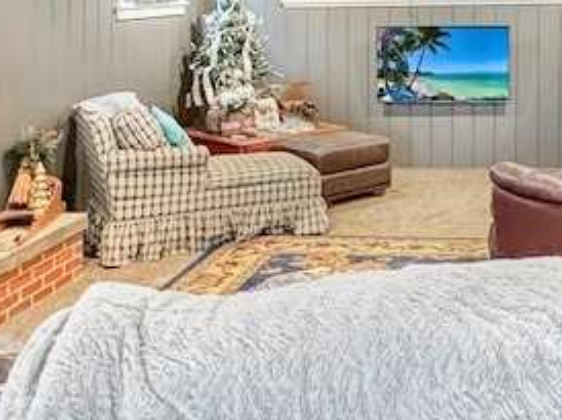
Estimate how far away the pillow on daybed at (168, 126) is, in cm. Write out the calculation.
Edge pixels: (156, 105), (182, 147)
Real size ≈ 27.9 cm
Apparent size = √((182 - 156)² + (147 - 105)²) = 49 px
Focal length ≈ 1210 px
Depth = focal length × real size / apparent size = 1210 × 27.9 / 49 = 689.0 cm
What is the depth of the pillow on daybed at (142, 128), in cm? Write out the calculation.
Edge pixels: (111, 128), (161, 128)
Real size ≈ 26.3 cm
Apparent size = 161 - 111 = 50 px
Depth = focal length × real size / apparent size = 1210 × 26.3 / 50 = 636.5 cm
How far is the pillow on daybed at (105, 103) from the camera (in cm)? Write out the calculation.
Edge pixels: (78, 112), (138, 97)
Real size ≈ 33.8 cm
Apparent size = √((138 - 78)² + (112 - 97)²) = 62 px
Depth = focal length × real size / apparent size = 1210 × 33.8 / 62 = 659.6 cm
